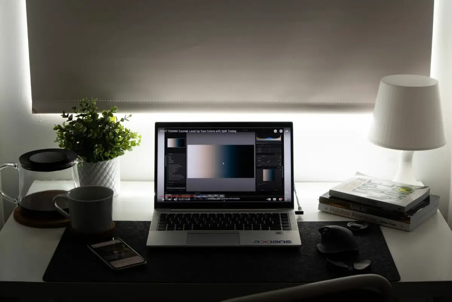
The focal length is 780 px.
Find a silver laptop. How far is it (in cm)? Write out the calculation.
Pixel: (223, 185)
Edges: (154, 188), (293, 184)
Size in pixels = sqrt((293 - 154)^2 + (188 - 184)^2) = 139 px
Real size: about 32.6 cm
Depth = focal length * real size / size in pixels = 780 * 32.6 / 139 = 182.9 cm
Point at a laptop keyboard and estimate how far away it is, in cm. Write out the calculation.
Pixel: (223, 222)
Edges: (158, 222), (287, 222)
Size in pixels = 287 - 158 = 129 px
Real size: about 29.2 cm
Depth = focal length * real size / size in pixels = 780 * 29.2 / 129 = 176.6 cm
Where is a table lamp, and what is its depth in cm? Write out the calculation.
Pixel: (407, 120)
Edges: (406, 183), (408, 74)
Size in pixels = sqrt((408 - 406)^2 + (183 - 74)^2) = 109 px
Real size: about 25.4 cm
Depth = focal length * real size / size in pixels = 780 * 25.4 / 109 = 181.8 cm
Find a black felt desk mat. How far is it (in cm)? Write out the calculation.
Pixel: (216, 259)
Edges: (50, 262), (392, 259)
Size in pixels = sqrt((392 - 50)^2 + (262 - 259)^2) = 342 px
Real size: about 71.0 cm
Depth = focal length * real size / size in pixels = 780 * 71.0 / 342 = 161.9 cm
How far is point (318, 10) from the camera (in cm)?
193.9
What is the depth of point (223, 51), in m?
1.971
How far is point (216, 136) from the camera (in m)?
1.841
